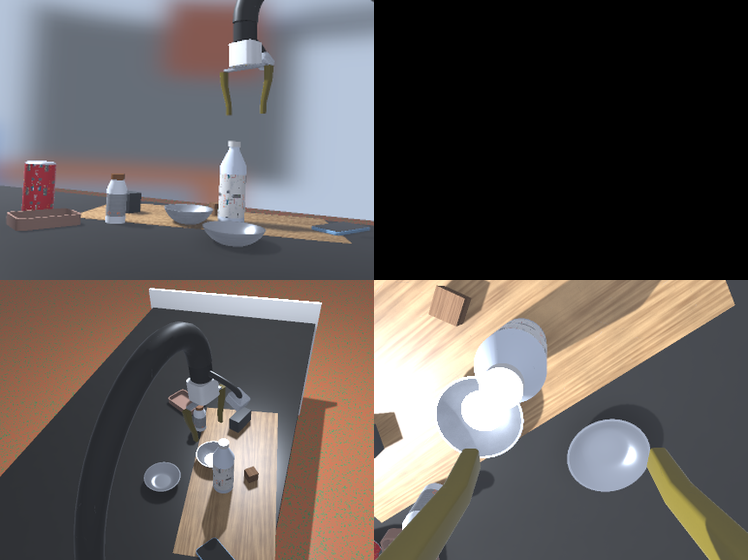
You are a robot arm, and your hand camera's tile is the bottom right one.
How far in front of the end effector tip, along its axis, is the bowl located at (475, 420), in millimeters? 242 mm.
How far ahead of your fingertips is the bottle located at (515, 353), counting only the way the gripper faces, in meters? 0.099 m.
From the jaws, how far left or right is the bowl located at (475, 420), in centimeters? 10.7 cm left.
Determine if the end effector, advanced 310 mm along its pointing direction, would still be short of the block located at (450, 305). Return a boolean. False
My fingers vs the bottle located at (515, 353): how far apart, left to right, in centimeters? 3.2 cm left.
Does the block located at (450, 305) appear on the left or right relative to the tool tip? Left.
